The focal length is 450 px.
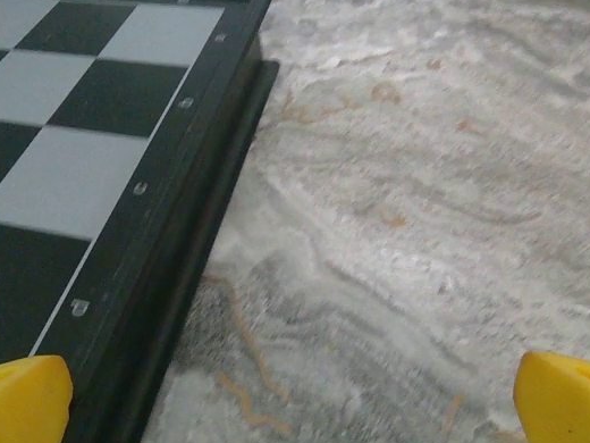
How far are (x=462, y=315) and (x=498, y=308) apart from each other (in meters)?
0.013

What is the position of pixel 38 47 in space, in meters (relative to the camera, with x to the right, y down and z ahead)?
(-0.107, -0.073, 0.180)

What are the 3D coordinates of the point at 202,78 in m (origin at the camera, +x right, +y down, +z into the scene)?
(-0.034, -0.053, 0.163)

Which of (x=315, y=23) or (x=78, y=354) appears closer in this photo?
(x=78, y=354)

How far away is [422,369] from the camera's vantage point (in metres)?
0.140

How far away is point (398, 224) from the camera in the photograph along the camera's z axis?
6.73 inches

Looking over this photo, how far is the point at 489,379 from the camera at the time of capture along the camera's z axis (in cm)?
13.7

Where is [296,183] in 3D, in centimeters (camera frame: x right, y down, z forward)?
(0.1, -1.6, 18.5)

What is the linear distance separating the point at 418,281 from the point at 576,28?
0.182 meters

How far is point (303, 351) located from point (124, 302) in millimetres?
59

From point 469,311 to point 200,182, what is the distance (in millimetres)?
102

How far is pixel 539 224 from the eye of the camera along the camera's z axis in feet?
0.552

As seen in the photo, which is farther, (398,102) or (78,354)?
(398,102)

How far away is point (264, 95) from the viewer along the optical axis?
0.212 meters

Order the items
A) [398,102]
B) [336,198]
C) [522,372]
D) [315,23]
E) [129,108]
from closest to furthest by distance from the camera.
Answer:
[522,372]
[129,108]
[336,198]
[398,102]
[315,23]

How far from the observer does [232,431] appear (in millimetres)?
132

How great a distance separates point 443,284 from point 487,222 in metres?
0.033

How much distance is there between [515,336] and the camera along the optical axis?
5.69 inches

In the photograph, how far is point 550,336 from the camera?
144mm

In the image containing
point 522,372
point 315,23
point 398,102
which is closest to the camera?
point 522,372

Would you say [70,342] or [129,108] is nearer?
[70,342]

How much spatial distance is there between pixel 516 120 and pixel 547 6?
0.102 meters

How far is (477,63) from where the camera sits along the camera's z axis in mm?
224
